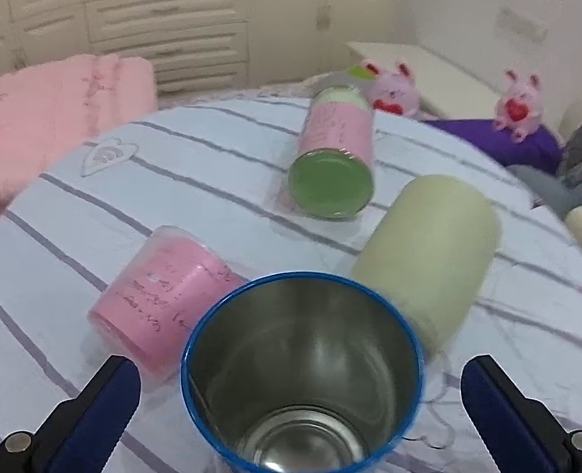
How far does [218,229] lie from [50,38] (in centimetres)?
185.7

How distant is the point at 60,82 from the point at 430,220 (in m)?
1.242

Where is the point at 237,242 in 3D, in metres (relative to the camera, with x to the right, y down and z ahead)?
(-0.039, 0.004, 0.283)

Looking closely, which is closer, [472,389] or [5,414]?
[472,389]

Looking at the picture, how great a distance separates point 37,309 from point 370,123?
0.303 m

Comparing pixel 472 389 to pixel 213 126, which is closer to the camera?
pixel 472 389

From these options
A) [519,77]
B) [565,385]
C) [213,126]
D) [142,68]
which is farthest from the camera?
[142,68]

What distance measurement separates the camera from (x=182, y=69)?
1784mm

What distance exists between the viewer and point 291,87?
1.575 m

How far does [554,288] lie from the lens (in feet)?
0.833

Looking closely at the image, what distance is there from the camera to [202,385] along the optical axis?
10.7cm

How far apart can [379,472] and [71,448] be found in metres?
0.152

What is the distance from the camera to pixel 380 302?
0.363ft

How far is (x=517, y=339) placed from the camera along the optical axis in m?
0.222

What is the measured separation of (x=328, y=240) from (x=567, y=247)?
223mm

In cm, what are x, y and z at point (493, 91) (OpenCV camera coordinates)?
(76.9, -56.1, 128.0)

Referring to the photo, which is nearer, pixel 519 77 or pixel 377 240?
pixel 377 240

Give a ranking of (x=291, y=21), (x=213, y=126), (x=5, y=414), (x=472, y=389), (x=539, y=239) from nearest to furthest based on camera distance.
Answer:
(x=472, y=389)
(x=5, y=414)
(x=539, y=239)
(x=213, y=126)
(x=291, y=21)

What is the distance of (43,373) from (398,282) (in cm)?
21.1

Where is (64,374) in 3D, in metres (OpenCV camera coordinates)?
(-0.135, 0.081, 0.193)

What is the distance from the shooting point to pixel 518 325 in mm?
230

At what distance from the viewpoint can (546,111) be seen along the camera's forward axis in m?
1.044

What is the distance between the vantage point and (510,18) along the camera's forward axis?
108.4cm
